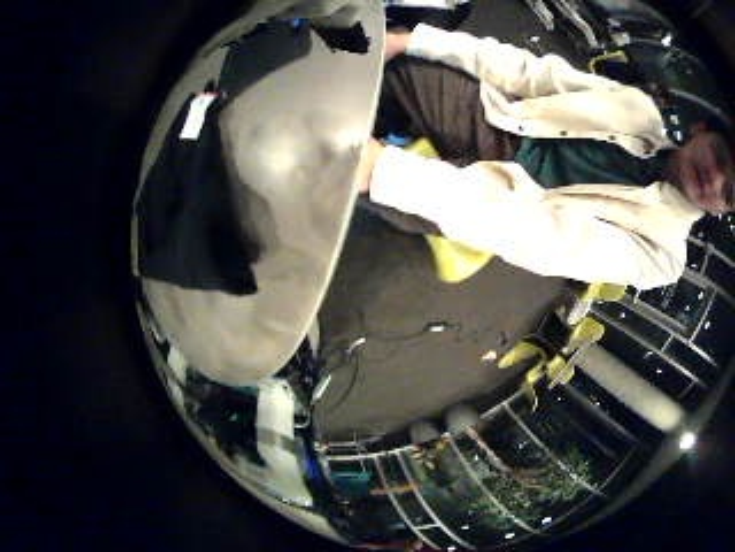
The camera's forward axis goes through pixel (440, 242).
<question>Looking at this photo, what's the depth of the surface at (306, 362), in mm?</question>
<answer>542</answer>
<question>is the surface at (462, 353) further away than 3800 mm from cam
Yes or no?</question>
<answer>No.</answer>
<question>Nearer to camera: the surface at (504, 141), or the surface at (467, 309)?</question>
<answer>surface at (504, 141)</answer>
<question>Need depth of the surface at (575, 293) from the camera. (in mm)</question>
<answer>1939</answer>
